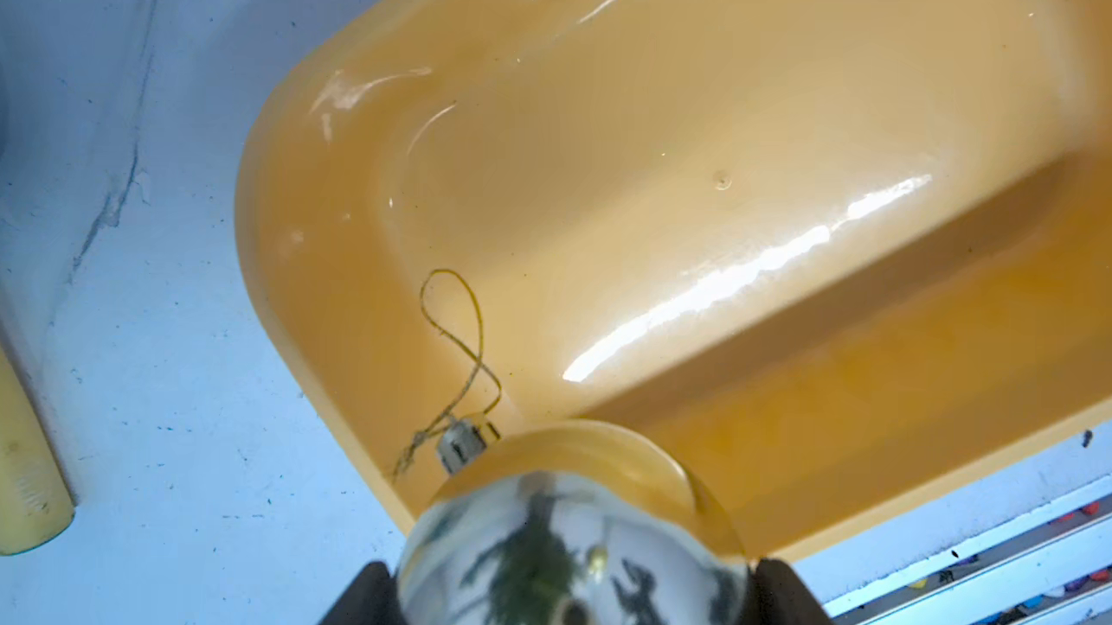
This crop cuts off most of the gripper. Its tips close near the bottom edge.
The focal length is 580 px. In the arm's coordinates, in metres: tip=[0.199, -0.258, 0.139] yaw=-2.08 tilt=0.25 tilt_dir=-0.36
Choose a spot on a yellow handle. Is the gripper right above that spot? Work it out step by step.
Yellow handle: at (8, 465)
Where the gripper would land: (594, 336)
Error right in the picture ≈ -0.217 m
Error up in the picture ≈ -0.043 m
Picture right, in the arm's axes = (cos(yaw), sin(yaw)) = (cos(-2.08), sin(-2.08)) = (-0.487, -0.873)
Picture up, in the arm's axes = (-sin(yaw), cos(yaw)) = (0.873, -0.487)
Move = error right × picture right + error up × picture up = -0.217 × (-0.487, -0.873) + (-0.043) × (0.873, -0.487) = (0.068, 0.210) m
Goal = tip + move = (0.199, -0.258) + (0.068, 0.210) = (0.267, -0.048) m
Length of the move = √(0.068² + 0.210²) = 0.221 m
Lined up (within 0.02 m)? 0.221 ≥ 0.02, so no
